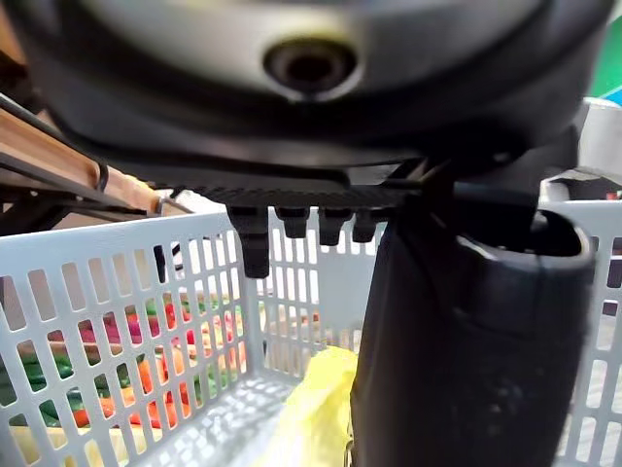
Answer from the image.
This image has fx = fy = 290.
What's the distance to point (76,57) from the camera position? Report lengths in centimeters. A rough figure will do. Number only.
4
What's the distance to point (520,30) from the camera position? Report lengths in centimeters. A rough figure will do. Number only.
4
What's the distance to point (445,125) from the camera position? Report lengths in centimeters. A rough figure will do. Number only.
5
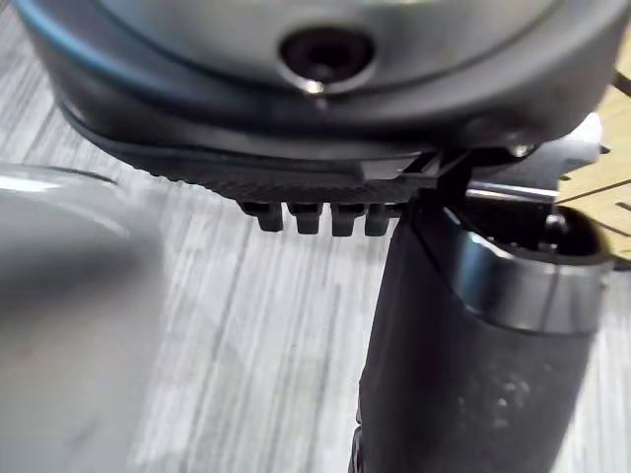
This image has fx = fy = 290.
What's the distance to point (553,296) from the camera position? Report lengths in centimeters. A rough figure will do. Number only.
5
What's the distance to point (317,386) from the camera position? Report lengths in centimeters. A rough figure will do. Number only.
67
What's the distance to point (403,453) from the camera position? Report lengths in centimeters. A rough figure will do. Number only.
7
